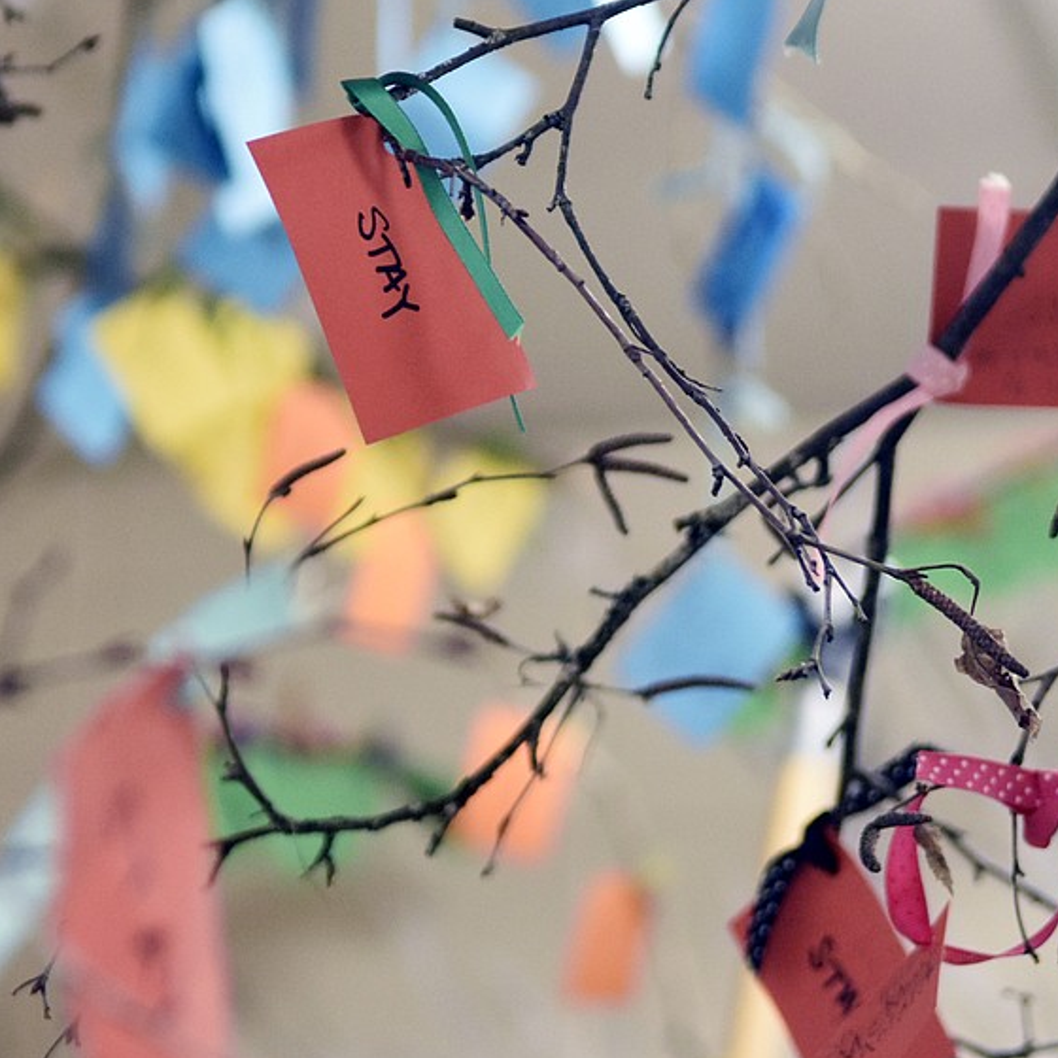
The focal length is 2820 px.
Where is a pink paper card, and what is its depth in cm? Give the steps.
Position in the image: (386, 280)
Edges: (299, 127), (458, 410)
Size in pixels = sqrt((458 - 299)^2 + (410 - 127)^2) = 325 px
Real size: about 8.2 cm
Depth = focal length * real size / size in pixels = 2820 * 8.2 / 325 = 71.2 cm
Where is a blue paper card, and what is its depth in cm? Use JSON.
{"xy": [244, 99], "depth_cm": 131.4}
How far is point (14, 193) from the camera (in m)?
1.60
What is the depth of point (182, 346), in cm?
154.7
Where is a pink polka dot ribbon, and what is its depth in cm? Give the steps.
Position in the image: (930, 356)
Edges: (834, 501), (1011, 184)
Size in pixels = sqrt((1011 - 834)^2 + (501 - 184)^2) = 363 px
Real size: about 10.4 cm
Depth = focal length * real size / size in pixels = 2820 * 10.4 / 363 = 80.8 cm
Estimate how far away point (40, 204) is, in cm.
161.3
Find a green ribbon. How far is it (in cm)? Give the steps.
Position in the image: (435, 184)
Edges: (380, 78), (518, 335)
Size in pixels = sqrt((518 - 380)^2 + (335 - 78)^2) = 292 px
Real size: about 7.4 cm
Depth = focal length * real size / size in pixels = 2820 * 7.4 / 292 = 71.5 cm
